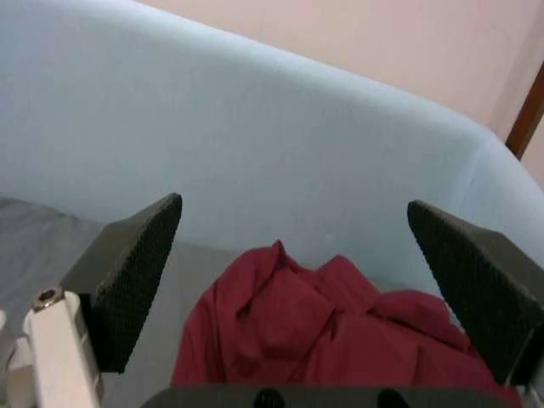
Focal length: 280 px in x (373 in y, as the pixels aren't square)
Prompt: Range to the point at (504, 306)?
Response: Close to 7.9 centimetres.

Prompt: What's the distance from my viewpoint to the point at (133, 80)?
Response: That's 58.7 centimetres.

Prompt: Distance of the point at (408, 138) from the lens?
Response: I'd estimate 67.7 centimetres.

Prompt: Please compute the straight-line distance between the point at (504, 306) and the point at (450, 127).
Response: About 74.0 centimetres, straight-line.

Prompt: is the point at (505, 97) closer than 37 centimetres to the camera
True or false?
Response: False.

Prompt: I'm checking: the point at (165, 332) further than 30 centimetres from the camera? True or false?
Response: True.

